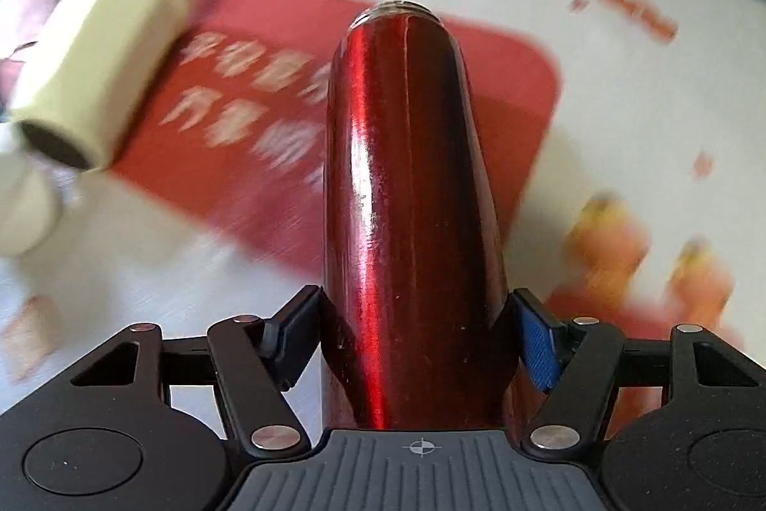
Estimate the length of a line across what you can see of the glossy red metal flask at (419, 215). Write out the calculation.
Physical size ≈ 4.7 cm
Edges: (324, 217), (495, 214)
Apparent size = √((495 - 324)² + (217 - 214)²) = 171 px
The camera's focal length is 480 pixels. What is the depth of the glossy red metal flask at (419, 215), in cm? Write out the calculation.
Distance from the camera = focal length · physical size / apparent size = 480 · 4.7 / 171 = 13.2 cm
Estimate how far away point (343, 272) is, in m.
0.116
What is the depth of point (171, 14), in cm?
23.6
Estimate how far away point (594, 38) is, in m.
0.257
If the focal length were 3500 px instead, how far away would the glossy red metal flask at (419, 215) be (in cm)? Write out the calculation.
Distance from the camera = focal length · physical size / apparent size = 3500 · 4.7 / 171 = 96.2 cm
